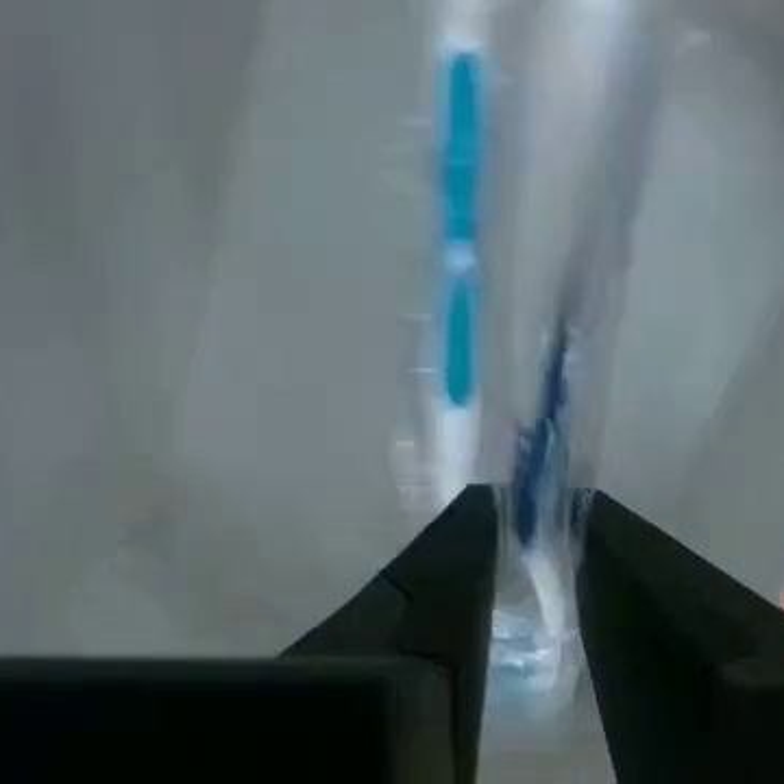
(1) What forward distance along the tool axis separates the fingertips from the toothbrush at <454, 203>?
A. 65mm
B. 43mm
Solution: A
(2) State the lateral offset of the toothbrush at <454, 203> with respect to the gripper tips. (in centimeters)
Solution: 1.4cm to the left.
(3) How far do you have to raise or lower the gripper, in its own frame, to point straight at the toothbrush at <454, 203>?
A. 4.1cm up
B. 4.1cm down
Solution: A
